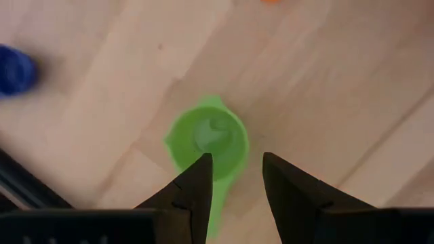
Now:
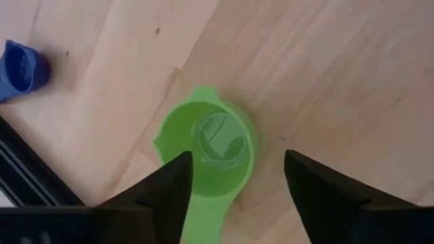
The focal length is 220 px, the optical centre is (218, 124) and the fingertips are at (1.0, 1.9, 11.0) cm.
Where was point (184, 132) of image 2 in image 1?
[187, 132]
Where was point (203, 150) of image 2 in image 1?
[200, 147]
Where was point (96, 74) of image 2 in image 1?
[94, 80]
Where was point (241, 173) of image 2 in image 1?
[231, 164]
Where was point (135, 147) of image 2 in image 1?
[132, 148]
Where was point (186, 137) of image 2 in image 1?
[187, 136]
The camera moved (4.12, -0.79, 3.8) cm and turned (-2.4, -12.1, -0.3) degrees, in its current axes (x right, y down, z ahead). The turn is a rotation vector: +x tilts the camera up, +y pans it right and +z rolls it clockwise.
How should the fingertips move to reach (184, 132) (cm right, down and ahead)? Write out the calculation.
Same point in image 1: (187, 132)
Lens distortion: small
Corrected for the turn = (187, 132) rotated by (2.4, 12.1, 0.3) degrees = (234, 123)
Shift in x = 234 - 184 = 50 px
Pixels from centre = 234 - 218 = 16 px
Depth = (focal length × move right - pixels from centre × move ahead) / shift = (220 × 4.12 - 16 × 3.8) / 50 = (906.4 - 60.8) / 50 = 845.6 / 50 = 16.9 cm
Right of the camera = (x - centre x) × depth / focal length = (184 - 218) × 16.9 / 220 = -2.6 cm
Down from the camera = (y - centre y) × depth / focal length = (132 - 124) × 16.9 / 220 = 0.6 cm
From the fingertips = (right, down, depth) - fingertips = (-2.6, 0.6, 16.9) - (1.0, 1.9, 11.0) = (-3.6, -1.3, 5.9) cm
Between the fingers? no
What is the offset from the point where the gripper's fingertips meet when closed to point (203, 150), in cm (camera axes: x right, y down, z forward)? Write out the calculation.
Same point in image 1: (200, 147)
Lens distortion: small
Corrected for the turn = (200, 147) rotated by (2.4, 12.1, 0.3) degrees = (247, 138)
Shift in x = 247 - 203 = 44 px
Pixels from centre = 247 - 218 = 29 px
Depth = (focal length × move right - pixels from centre × move ahead) / shift = (220 × 4.12 - 29 × 3.8) / 44 = (906.4 - 110.2) / 44 = 796.2 / 44 = 18.1 cm
Right of the camera = (x - centre x) × depth / focal length = (203 - 218) × 18.1 / 220 = -1.2 cm
Down from the camera = (y - centre y) × depth / focal length = (150 - 124) × 18.1 / 220 = 2.1 cm
From the fingertips = (right, down, depth) - fingertips = (-1.2, 2.1, 18.1) - (1.0, 1.9, 11.0) = (-2.2, 0.2, 7.1) cm
Between the fingers? no
